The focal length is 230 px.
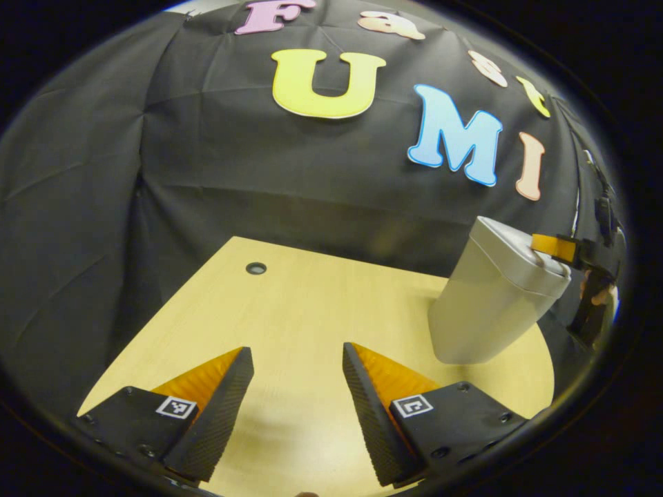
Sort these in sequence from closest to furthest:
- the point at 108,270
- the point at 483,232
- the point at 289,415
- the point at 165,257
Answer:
1. the point at 289,415
2. the point at 483,232
3. the point at 108,270
4. the point at 165,257

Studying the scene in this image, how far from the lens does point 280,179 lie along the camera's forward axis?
534 millimetres

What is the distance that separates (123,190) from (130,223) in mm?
146

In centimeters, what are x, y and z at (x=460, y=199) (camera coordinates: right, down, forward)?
(36.6, -15.2, 52.9)

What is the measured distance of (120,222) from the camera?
0.50 m

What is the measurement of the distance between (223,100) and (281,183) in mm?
325

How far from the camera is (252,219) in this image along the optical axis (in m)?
0.59

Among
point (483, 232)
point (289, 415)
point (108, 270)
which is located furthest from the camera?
point (108, 270)

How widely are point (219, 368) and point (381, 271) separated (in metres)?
0.56

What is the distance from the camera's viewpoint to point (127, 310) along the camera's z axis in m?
0.57

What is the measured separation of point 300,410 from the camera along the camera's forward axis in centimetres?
23.2

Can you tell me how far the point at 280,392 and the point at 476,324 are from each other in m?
0.34

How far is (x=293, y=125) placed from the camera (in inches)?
18.17

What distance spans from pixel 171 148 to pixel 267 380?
72.7cm

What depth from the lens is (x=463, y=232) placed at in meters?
0.56

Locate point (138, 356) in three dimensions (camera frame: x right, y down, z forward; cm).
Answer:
(-29.4, 19.7, 20.7)

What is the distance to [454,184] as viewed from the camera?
1.681 ft

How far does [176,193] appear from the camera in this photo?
0.56m

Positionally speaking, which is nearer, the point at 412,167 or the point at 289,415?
the point at 289,415

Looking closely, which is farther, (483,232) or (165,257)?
(165,257)

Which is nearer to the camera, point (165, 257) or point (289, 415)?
point (289, 415)

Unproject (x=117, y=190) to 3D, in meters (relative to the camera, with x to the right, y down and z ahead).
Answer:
(-0.690, -0.233, 0.446)

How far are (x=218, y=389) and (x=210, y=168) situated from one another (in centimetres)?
62.5
